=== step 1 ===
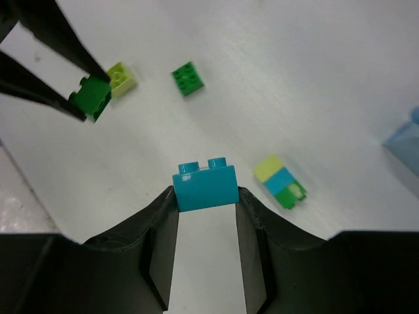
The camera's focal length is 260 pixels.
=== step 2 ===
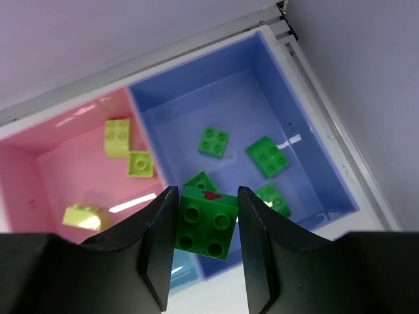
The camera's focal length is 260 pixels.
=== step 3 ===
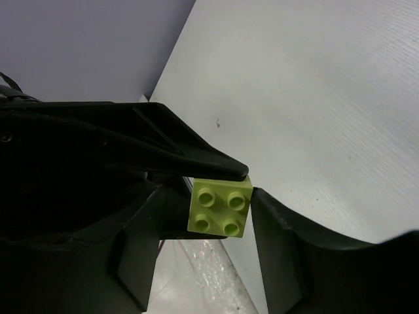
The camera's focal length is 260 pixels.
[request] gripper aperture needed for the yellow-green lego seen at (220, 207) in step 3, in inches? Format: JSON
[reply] {"result_in": 1.2}
